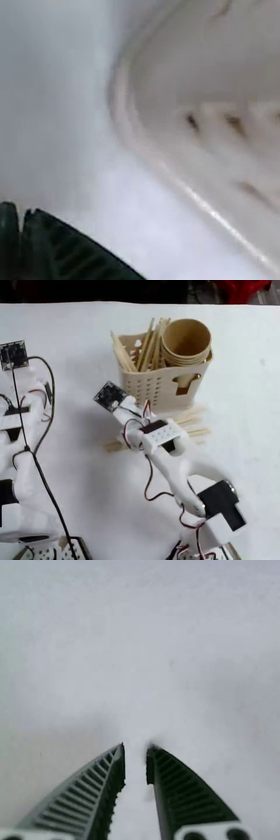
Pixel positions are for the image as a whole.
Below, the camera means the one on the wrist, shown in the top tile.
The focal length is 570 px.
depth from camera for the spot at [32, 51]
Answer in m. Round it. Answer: Approx. 0.15 meters
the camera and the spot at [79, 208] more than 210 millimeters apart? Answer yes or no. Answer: No
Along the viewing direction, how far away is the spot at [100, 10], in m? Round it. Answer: Approx. 0.15 meters
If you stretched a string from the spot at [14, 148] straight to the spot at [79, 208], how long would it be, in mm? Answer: Approx. 24 millimeters
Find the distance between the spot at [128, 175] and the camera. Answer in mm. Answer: Approx. 160 millimeters
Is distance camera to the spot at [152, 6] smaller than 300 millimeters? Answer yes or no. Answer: Yes
